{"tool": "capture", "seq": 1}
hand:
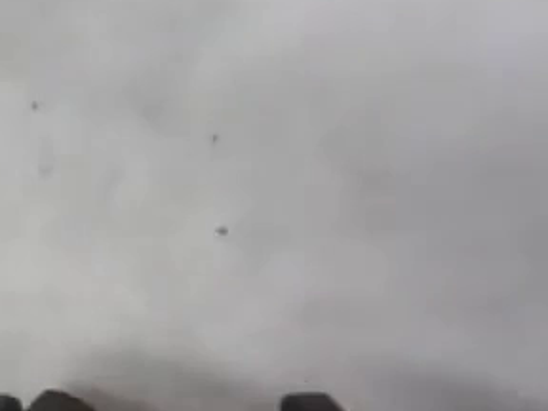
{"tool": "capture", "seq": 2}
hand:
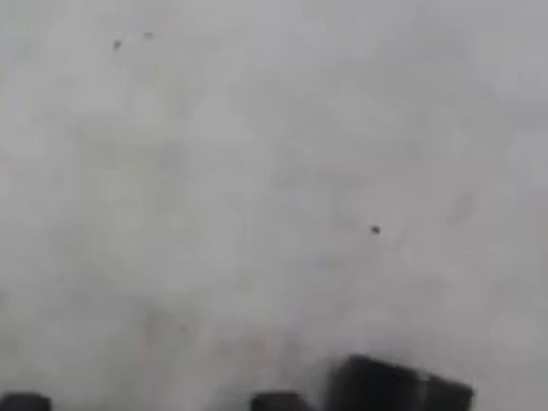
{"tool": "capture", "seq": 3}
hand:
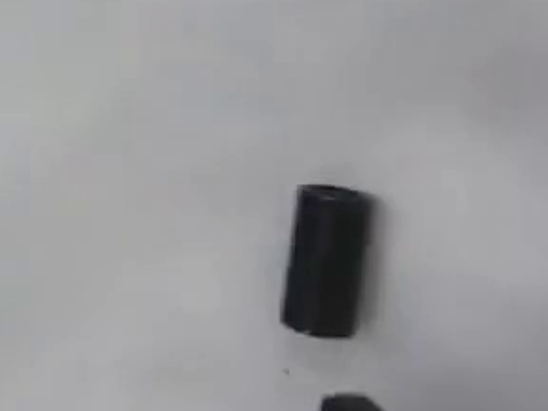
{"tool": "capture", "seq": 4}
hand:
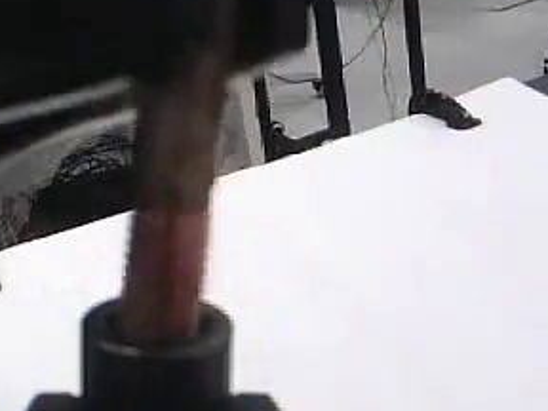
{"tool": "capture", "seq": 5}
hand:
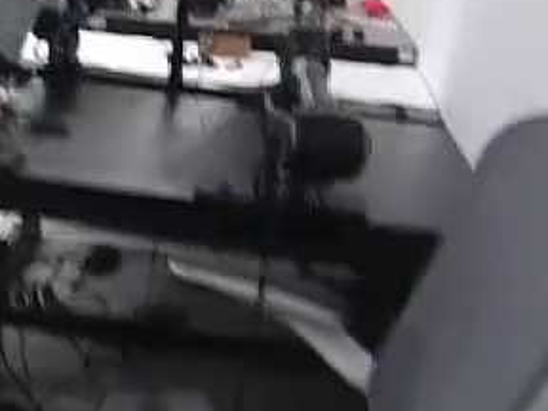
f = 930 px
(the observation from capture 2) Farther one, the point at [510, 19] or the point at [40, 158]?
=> the point at [510, 19]
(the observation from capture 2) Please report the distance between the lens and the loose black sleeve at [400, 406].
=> around 12.9 cm
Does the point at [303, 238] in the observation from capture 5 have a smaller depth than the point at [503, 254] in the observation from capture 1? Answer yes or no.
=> no
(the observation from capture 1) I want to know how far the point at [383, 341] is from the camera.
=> around 15.3 cm
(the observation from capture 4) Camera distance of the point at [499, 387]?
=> around 47.7 cm
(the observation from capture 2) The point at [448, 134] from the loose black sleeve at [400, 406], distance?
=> around 4.7 cm
